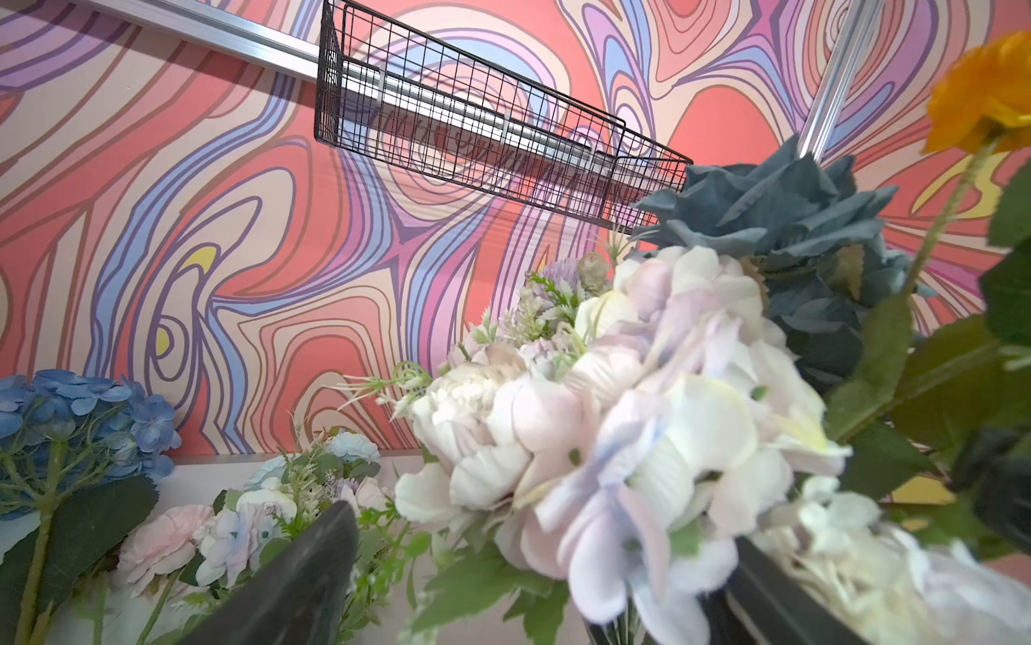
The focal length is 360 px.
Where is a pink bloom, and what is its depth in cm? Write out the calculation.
Pixel: (159, 549)
Opposite edges: (152, 521), (181, 567)
Size in pixels = sqrt((181 - 152)^2 + (567 - 521)^2) = 54 px
Physical size: about 4.5 cm
Distance = focal length * physical size / size in pixels = 360 * 4.5 / 54 = 30.0 cm
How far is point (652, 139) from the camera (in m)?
0.587
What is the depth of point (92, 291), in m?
0.396
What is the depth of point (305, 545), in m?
0.080
